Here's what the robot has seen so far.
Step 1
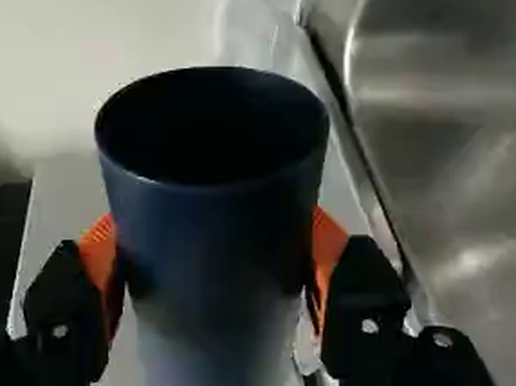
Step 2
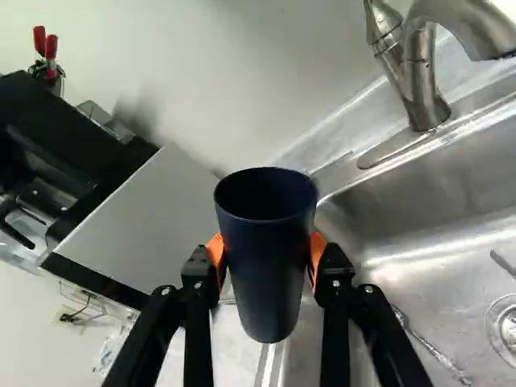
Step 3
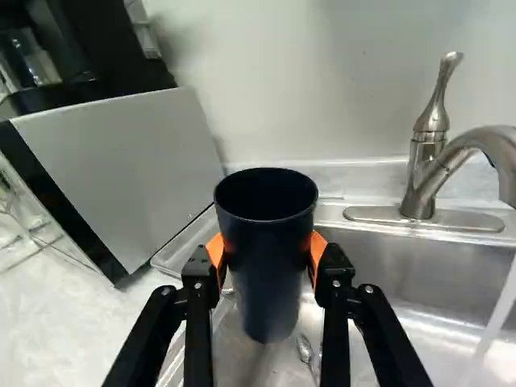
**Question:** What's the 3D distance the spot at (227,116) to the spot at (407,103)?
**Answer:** 0.434 m

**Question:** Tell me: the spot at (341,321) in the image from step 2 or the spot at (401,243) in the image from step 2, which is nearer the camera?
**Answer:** the spot at (341,321) in the image from step 2

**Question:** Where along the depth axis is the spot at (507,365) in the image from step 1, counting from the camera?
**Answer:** 0.300 m

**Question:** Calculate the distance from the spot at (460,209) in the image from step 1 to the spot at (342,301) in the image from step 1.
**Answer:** 0.266 m

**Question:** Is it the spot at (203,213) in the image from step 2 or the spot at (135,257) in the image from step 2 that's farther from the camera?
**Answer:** the spot at (203,213) in the image from step 2

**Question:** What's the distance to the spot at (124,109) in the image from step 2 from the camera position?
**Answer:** 0.567 m

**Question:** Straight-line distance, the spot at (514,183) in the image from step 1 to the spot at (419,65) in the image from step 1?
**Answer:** 0.127 m

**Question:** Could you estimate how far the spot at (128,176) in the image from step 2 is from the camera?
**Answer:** 0.439 m

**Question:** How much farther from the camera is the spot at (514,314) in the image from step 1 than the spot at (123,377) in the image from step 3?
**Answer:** 0.239 m

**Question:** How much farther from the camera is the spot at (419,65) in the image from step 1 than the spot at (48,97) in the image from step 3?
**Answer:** 0.137 m

